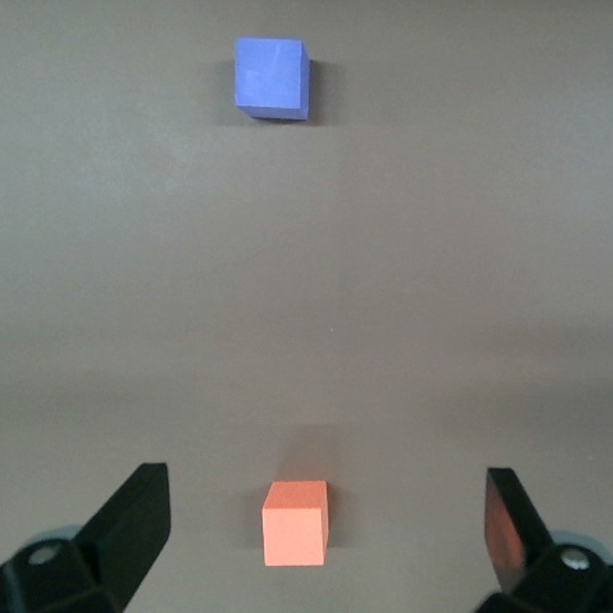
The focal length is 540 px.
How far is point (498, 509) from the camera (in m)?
0.133
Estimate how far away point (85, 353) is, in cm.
57.2
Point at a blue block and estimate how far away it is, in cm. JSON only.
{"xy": [270, 64], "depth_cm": 47.4}
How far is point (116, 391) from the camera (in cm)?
57.7
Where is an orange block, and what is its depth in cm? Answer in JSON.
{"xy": [295, 509], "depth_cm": 54.0}
